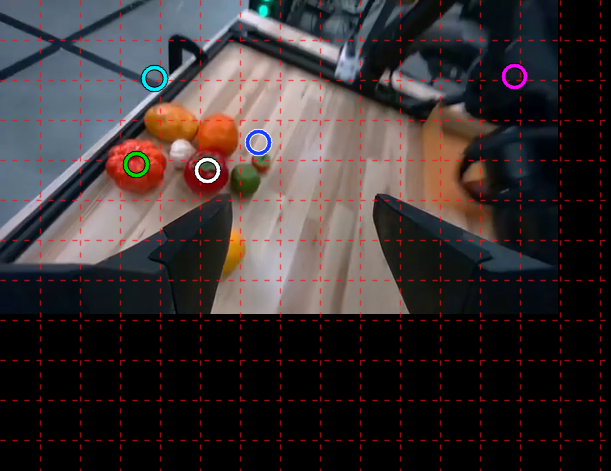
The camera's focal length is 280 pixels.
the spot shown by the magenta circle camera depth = 25.5cm
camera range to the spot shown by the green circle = 39.2cm
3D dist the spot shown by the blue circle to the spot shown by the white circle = 16.0cm
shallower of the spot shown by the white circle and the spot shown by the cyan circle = the spot shown by the white circle
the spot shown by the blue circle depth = 54.6cm
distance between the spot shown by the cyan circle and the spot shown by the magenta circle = 193.0cm
